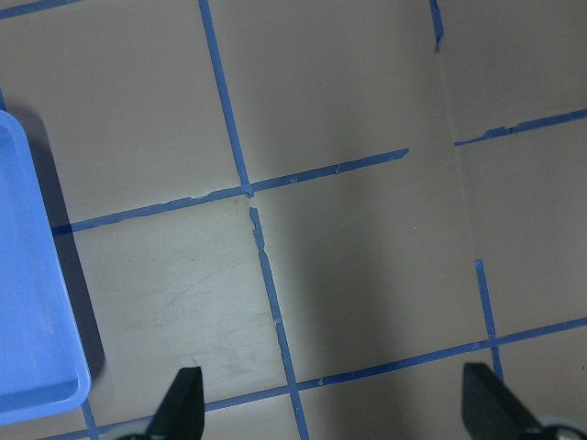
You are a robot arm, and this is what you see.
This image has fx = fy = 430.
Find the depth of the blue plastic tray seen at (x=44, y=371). 0.488 meters
